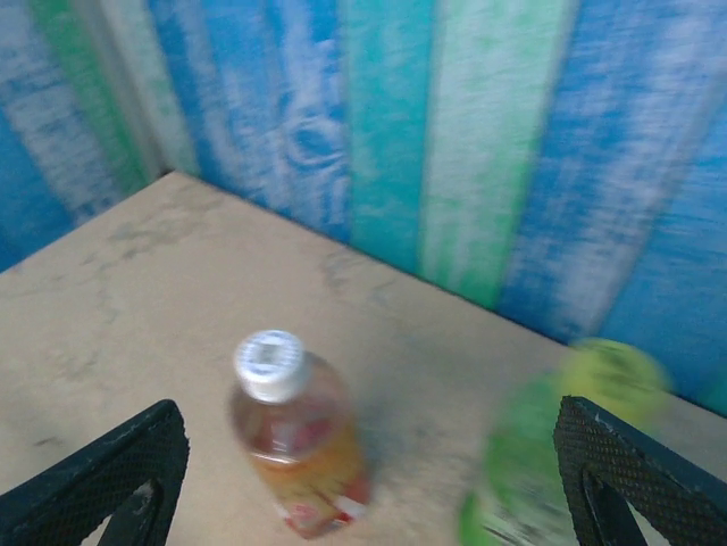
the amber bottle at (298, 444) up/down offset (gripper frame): 10.7 cm down
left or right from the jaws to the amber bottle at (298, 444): left
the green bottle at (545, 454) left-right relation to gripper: right
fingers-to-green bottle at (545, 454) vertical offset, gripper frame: 7.1 cm down
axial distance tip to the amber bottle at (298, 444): 8.7 cm
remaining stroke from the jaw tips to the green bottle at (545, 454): 5.2 cm
